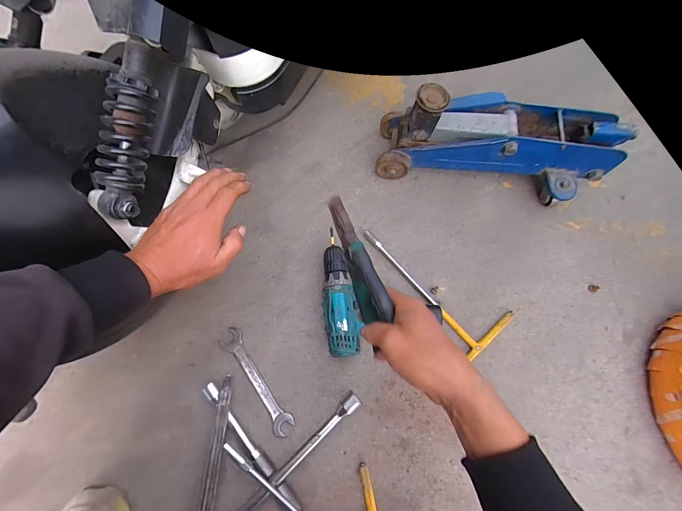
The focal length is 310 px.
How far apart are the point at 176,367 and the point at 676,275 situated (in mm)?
880

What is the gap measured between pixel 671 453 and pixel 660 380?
0.362ft

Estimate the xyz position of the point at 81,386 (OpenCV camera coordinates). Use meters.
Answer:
(-0.432, 0.219, 0.513)

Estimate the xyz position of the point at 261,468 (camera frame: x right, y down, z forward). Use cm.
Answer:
(-11.8, 31.5, 45.6)

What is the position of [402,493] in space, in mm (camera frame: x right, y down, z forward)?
(93, 358, 462)

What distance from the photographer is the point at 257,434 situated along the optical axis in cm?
48.9

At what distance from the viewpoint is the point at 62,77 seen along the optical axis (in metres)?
0.288

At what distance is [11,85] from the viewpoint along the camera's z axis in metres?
0.261

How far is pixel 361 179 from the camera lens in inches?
24.18

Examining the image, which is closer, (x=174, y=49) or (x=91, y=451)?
(x=174, y=49)

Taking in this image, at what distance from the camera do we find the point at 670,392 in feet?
1.491

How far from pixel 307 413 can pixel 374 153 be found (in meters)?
0.497

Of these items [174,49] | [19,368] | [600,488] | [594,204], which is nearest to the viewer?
[19,368]

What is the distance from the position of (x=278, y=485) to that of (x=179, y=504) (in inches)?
6.27

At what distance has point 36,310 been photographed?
233mm

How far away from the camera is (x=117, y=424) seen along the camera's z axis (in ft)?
1.646

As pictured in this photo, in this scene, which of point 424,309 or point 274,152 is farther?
point 274,152

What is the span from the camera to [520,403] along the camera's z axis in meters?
0.501

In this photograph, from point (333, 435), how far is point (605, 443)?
425 mm

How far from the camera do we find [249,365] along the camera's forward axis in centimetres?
51.6

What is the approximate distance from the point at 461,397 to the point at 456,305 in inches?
12.42

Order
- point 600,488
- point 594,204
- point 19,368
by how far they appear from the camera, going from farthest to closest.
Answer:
point 594,204 → point 600,488 → point 19,368
